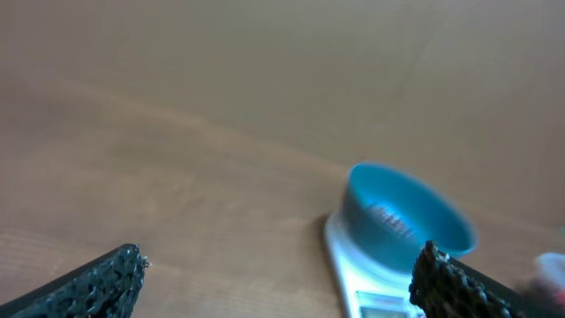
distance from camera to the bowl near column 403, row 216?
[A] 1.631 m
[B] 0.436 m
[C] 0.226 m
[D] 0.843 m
B
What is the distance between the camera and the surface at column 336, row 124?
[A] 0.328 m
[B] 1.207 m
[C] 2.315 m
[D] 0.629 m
D
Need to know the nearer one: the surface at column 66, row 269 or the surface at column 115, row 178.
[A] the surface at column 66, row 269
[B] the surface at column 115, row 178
A
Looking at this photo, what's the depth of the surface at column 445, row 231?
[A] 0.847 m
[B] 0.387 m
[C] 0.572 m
B
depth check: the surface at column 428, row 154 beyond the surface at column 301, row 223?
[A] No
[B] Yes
B
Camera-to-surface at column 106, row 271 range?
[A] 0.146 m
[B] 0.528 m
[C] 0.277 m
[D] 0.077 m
D
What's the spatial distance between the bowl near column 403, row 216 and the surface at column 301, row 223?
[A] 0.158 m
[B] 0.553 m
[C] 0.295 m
A
